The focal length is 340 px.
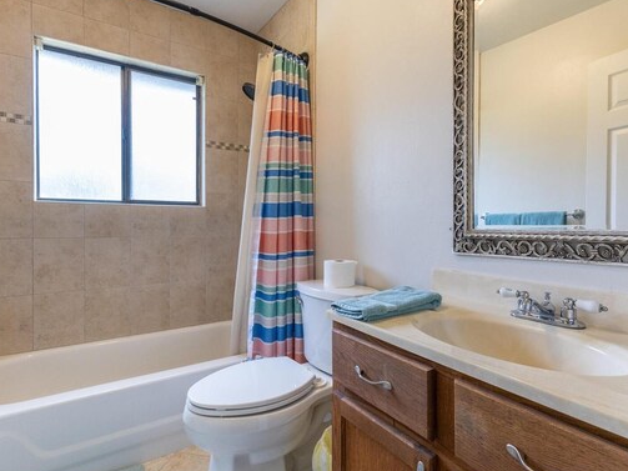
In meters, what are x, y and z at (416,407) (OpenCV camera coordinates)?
(0.22, 0.37, 0.72)

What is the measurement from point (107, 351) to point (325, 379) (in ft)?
4.59

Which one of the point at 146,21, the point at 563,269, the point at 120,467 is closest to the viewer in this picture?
the point at 563,269

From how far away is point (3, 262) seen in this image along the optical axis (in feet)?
5.86

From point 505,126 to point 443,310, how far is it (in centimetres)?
61

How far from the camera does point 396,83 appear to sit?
1.38 meters

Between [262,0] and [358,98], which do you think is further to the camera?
[262,0]

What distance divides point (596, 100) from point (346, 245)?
42.8 inches

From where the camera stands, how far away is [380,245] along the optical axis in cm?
148

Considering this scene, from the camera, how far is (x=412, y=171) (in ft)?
4.30

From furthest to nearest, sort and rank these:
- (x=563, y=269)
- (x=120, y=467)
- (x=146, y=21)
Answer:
(x=146, y=21)
(x=120, y=467)
(x=563, y=269)

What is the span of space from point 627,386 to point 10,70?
2.67 meters

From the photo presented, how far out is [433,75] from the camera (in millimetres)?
1217

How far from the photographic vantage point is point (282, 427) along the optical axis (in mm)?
1206

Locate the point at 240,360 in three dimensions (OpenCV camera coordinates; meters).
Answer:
(-0.38, 0.65, 1.77)

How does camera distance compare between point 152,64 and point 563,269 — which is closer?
point 563,269

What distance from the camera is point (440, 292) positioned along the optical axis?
3.88ft

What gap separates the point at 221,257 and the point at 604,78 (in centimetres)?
221

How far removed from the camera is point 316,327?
148 cm

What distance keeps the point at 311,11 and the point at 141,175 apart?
4.78ft

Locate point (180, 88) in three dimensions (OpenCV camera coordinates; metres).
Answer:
(-0.92, -1.02, 2.33)

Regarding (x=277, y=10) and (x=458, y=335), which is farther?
(x=277, y=10)

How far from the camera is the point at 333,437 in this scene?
0.98 m
